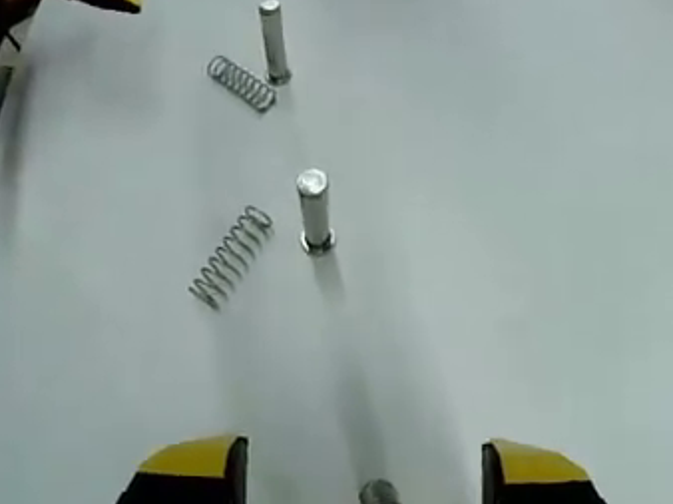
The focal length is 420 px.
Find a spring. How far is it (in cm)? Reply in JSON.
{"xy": [225, 267], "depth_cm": 20.2}
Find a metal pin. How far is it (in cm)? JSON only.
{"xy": [269, 12], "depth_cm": 19.0}
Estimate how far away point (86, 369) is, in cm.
18.1
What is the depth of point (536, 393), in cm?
18.7
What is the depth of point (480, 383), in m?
0.189
